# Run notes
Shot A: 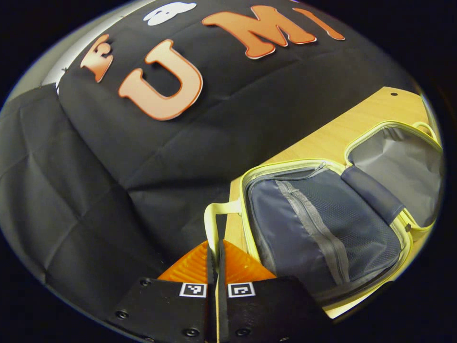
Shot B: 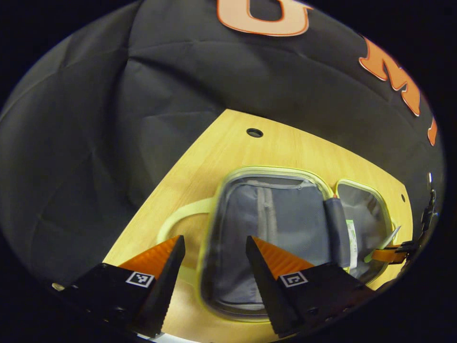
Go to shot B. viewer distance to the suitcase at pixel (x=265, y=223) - 22.3 cm
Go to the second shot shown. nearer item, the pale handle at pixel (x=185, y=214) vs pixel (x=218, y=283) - Pixel (x=218, y=283)
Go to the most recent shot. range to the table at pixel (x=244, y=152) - 39.7 cm
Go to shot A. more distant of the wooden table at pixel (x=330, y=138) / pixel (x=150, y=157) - Pixel (x=150, y=157)
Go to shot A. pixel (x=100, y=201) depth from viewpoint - 47.4 cm
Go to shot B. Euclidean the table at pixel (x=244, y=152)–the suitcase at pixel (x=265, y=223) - 23.1 cm
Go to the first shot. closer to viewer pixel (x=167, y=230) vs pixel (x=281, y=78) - Pixel (x=281, y=78)
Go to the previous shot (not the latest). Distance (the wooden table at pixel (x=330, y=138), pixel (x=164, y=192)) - 77.3 cm
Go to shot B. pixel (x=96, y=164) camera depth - 48.0 cm
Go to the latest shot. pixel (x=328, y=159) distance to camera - 45.2 cm
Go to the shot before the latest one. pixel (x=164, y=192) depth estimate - 67.2 cm
